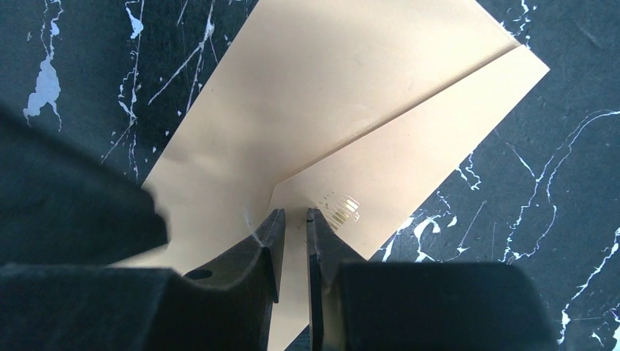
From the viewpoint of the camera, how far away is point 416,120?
0.136 metres

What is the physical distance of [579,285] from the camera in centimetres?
16.1

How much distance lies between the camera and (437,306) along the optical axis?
31 millimetres

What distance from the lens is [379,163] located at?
14.2 cm

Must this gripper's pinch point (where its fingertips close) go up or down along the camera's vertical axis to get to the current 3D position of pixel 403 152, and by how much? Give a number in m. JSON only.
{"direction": "up", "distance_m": 0.029}

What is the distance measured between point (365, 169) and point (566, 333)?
0.146 meters

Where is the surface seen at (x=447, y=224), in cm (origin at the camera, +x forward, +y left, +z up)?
(15.3, -6.6, -2.2)

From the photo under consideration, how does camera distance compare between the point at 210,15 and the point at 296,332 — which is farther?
the point at 296,332

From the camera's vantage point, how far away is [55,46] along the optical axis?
13.4 centimetres

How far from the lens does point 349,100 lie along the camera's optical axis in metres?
0.134

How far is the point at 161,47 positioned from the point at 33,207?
0.085m

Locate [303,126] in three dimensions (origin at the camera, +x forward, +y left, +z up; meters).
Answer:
(0.138, 0.003, 0.023)

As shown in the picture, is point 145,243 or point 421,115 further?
point 421,115

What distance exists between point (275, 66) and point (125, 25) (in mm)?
65

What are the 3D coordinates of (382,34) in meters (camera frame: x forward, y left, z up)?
(0.126, -0.029, 0.058)

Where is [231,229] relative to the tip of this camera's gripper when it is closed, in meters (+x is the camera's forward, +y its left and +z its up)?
(0.006, 0.031, -0.007)

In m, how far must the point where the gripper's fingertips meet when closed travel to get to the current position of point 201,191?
0.045

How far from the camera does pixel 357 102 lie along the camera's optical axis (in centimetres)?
13.4

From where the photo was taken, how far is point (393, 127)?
13.7 centimetres

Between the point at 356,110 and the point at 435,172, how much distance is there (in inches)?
1.82

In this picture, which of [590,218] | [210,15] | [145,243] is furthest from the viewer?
[590,218]

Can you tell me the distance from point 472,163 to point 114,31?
0.544 ft

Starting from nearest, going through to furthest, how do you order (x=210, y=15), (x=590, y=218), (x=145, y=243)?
(x=145, y=243)
(x=210, y=15)
(x=590, y=218)

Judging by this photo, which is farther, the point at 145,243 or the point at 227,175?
the point at 227,175

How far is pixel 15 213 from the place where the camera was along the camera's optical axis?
0.239 feet

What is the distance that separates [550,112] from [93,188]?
17.2cm

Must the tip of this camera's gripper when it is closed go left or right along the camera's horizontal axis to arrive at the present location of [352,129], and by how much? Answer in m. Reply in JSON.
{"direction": "right", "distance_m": 0.026}
